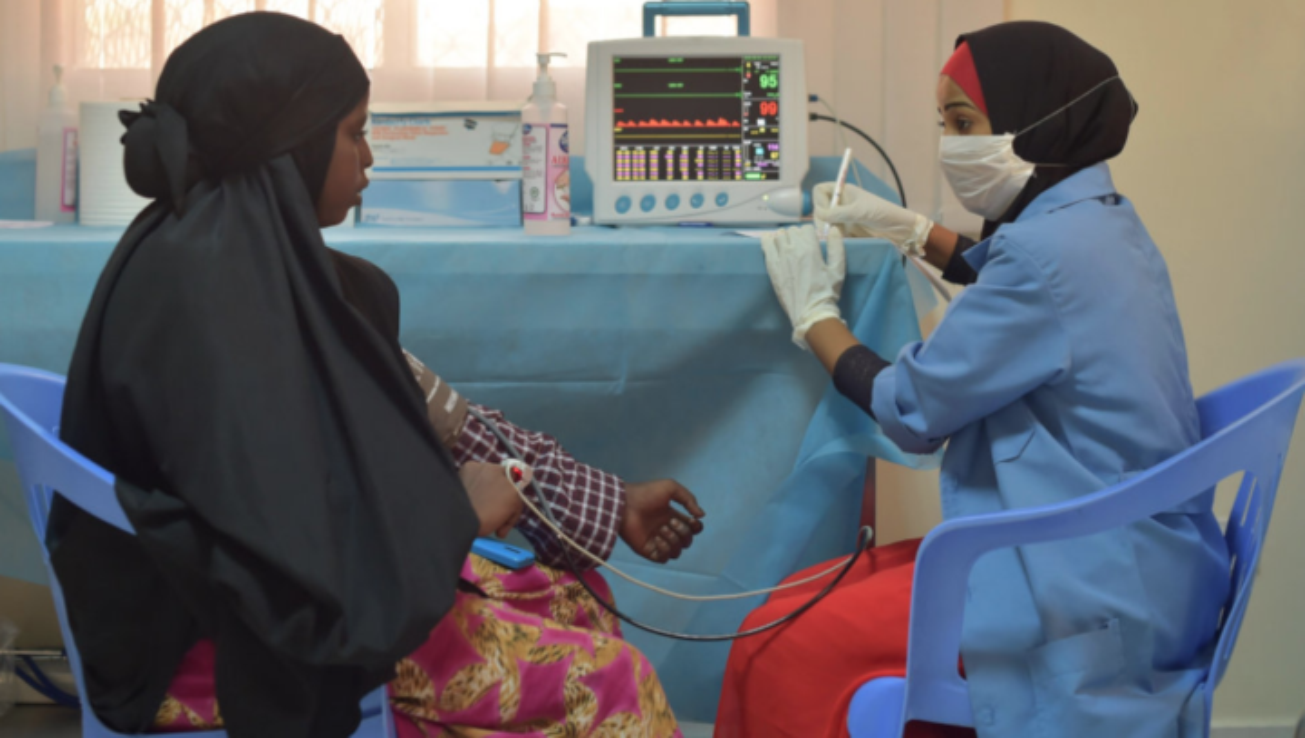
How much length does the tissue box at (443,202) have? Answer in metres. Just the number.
0.23

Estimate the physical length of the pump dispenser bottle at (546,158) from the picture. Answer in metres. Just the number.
0.25

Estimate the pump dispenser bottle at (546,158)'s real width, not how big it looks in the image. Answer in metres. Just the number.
0.06

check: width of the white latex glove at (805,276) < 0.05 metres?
no

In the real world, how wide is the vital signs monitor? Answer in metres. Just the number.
0.32

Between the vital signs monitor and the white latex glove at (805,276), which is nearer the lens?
white latex glove

